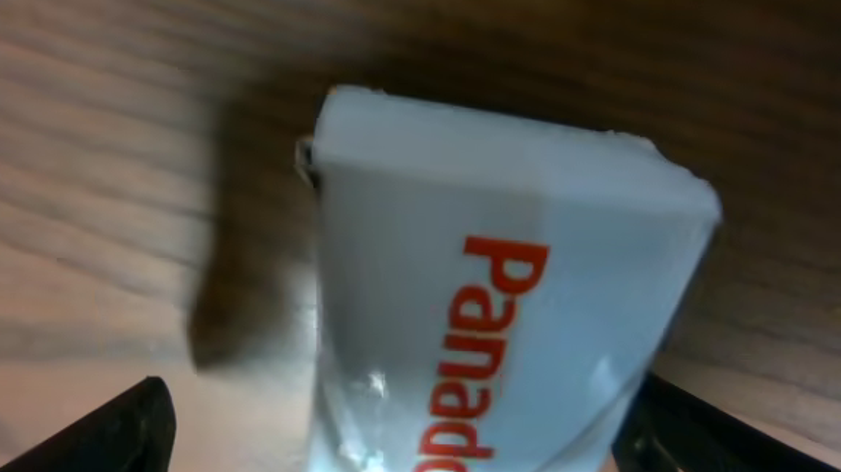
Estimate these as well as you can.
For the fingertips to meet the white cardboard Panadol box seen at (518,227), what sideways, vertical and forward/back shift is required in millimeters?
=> right 16 mm, up 50 mm and back 23 mm
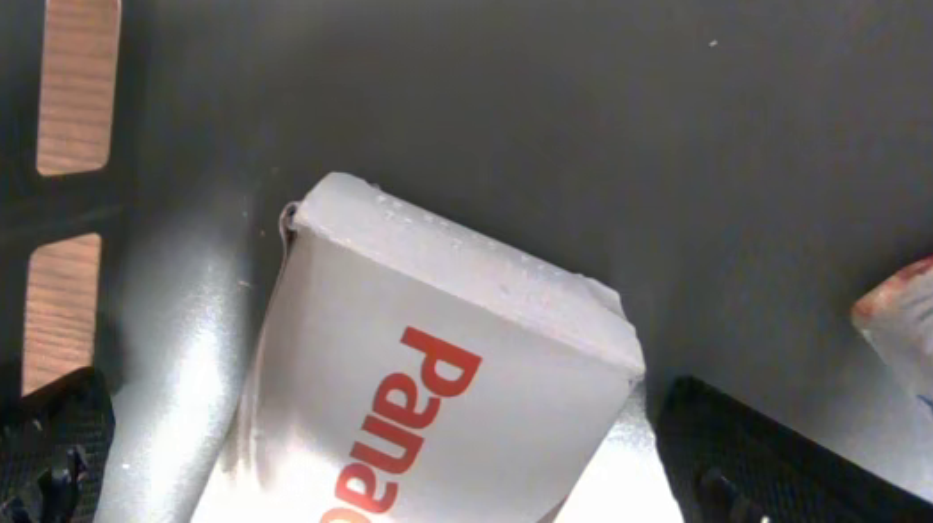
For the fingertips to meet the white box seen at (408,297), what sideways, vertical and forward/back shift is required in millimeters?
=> right 4 mm, up 28 mm and back 9 mm
